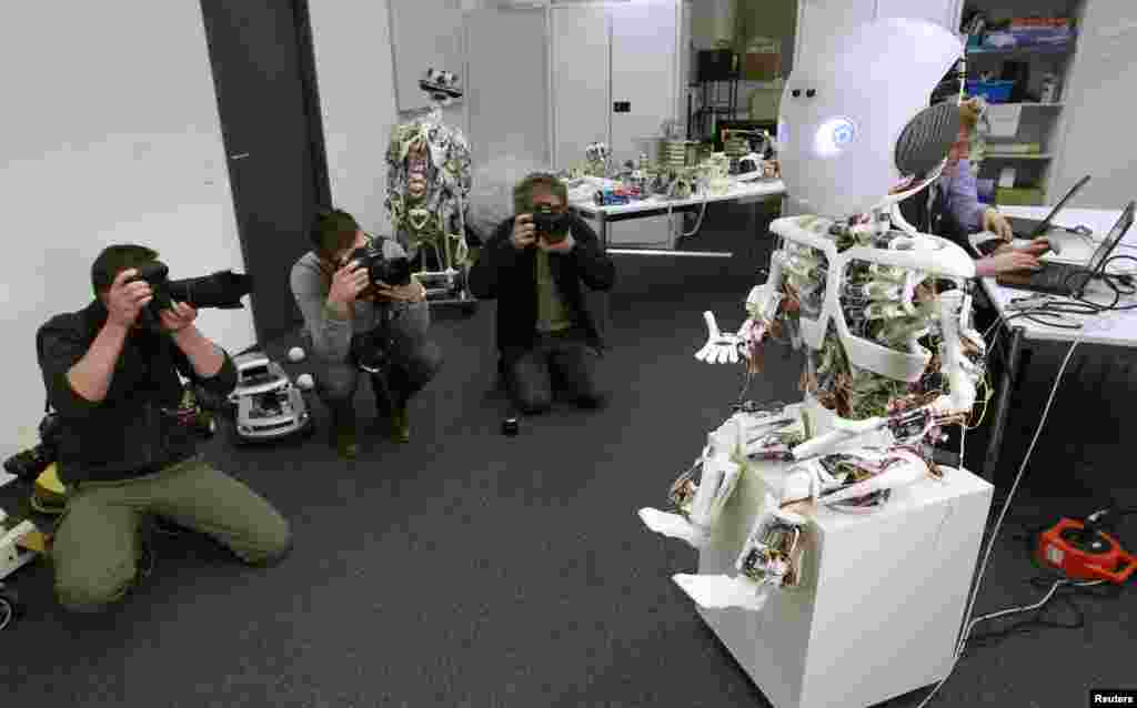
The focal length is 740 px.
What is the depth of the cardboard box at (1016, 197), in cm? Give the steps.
Edge pixels: (995, 196), (1043, 197)
Physical size ~ 32.0 cm
Size in pixels = sqrt((1043 - 995)**2 + (197 - 196)**2) = 48 px
Depth = focal length * physical size / size in pixels = 740 * 32.0 / 48 = 493.3 cm
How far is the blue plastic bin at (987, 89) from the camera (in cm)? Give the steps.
Edge pixels: (968, 90), (1011, 91)
Physical size ~ 27.9 cm
Size in pixels = sqrt((1011 - 968)**2 + (91 - 90)**2) = 43 px
Depth = focal length * physical size / size in pixels = 740 * 27.9 / 43 = 480.1 cm
